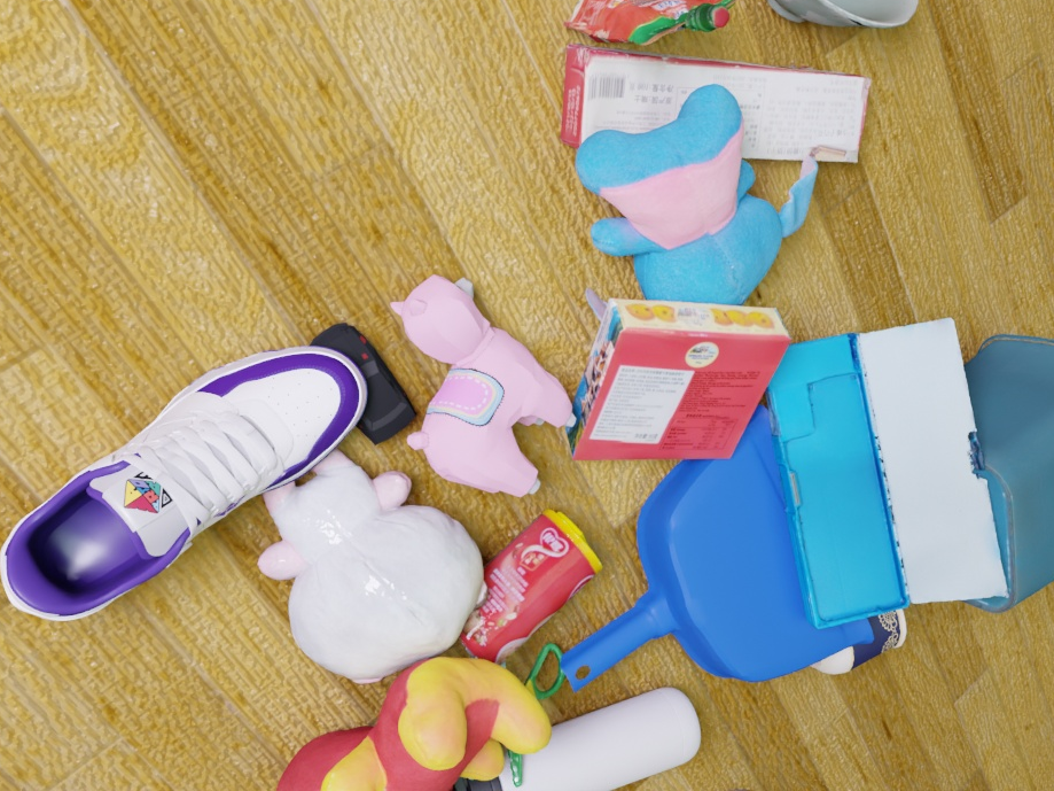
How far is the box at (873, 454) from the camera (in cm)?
90.7
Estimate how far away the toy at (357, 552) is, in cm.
74.7
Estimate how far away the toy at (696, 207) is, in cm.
81.0
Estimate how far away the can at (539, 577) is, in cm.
83.4
